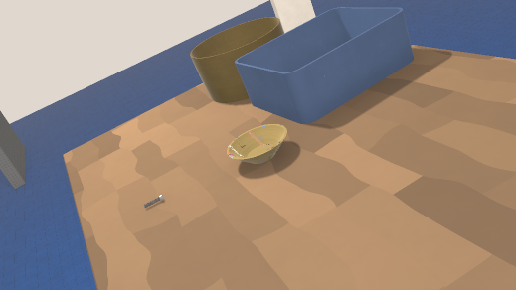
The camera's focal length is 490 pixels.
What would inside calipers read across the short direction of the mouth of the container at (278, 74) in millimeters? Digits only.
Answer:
196
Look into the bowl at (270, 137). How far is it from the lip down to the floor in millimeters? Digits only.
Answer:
20
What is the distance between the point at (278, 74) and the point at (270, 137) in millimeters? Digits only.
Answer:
98
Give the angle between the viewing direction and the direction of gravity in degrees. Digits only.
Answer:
65
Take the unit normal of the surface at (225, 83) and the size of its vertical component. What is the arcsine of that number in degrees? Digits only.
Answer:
2
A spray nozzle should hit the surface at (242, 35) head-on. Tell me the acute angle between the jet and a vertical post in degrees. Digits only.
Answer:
89
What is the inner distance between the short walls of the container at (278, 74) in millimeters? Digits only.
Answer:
241
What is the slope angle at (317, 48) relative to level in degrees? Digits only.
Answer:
90
